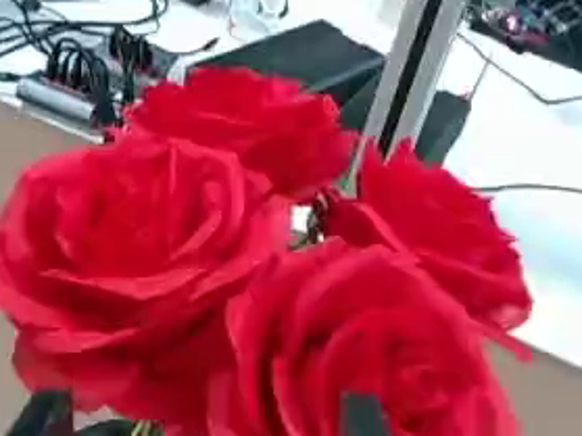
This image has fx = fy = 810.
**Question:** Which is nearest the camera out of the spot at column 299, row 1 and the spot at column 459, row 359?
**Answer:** spot at column 459, row 359

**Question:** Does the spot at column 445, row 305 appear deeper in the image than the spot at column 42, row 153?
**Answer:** no

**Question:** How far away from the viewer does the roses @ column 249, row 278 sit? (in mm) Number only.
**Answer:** 208

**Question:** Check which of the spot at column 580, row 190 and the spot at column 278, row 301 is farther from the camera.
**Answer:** spot at column 580, row 190

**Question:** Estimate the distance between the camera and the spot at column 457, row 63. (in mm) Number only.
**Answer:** 1152

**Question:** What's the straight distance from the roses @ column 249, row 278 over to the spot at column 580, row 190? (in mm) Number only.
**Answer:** 854

